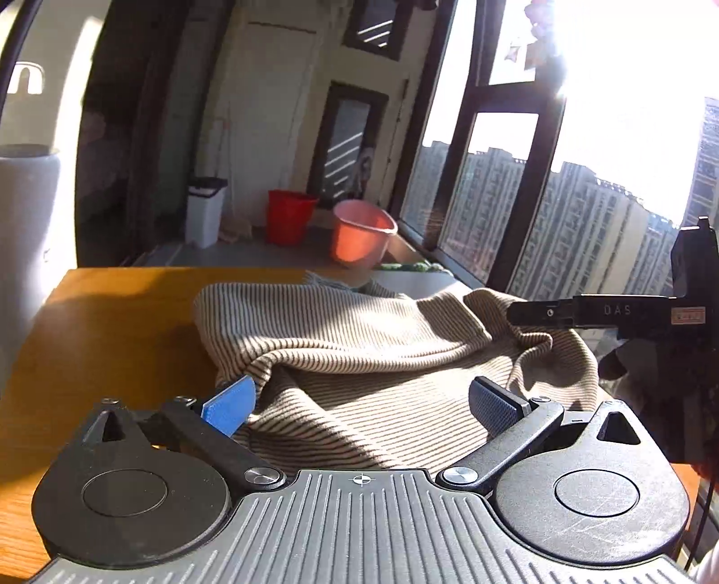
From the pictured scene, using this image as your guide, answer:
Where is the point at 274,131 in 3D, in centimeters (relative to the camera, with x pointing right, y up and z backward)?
(-59.5, 114.0, -206.7)

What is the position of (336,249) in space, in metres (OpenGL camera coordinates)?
(-0.150, 0.289, -2.014)

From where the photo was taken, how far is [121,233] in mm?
1518

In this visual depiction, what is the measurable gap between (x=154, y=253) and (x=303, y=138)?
1.309m

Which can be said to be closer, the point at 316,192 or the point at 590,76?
the point at 590,76

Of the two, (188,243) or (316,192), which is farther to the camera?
(316,192)

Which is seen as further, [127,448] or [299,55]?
[299,55]

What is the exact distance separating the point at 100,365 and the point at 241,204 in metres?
2.179

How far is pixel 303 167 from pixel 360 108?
0.605 metres

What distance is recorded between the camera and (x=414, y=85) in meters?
2.155

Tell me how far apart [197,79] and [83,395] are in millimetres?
2298

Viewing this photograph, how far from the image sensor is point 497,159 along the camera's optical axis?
1472 millimetres

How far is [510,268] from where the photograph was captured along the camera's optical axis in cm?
130.3

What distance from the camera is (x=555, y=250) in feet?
3.795

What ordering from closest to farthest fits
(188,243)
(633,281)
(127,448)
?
(127,448)
(633,281)
(188,243)

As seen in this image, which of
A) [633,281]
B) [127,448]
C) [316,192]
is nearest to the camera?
[127,448]

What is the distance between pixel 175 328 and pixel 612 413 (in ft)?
1.016

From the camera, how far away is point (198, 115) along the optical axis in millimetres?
1841

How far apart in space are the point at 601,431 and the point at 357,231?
1885mm

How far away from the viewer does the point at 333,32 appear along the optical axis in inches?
72.93

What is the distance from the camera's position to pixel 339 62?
6.489 feet

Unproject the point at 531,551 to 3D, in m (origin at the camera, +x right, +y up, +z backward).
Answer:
(0.028, -0.043, -0.039)

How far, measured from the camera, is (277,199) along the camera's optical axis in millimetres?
2015
